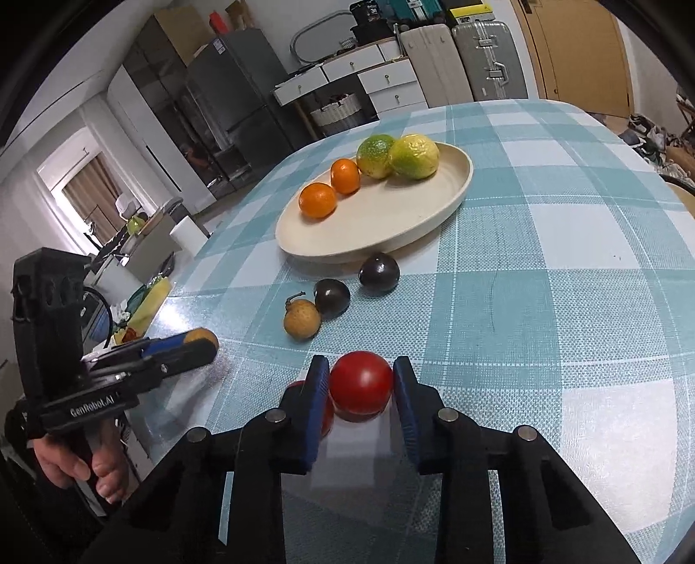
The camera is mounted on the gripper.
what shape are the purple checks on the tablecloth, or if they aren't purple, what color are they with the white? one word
blue
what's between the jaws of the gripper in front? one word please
tomato
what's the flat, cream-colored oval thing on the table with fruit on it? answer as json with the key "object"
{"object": "plate"}
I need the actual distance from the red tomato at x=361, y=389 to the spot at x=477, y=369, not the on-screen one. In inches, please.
2.4
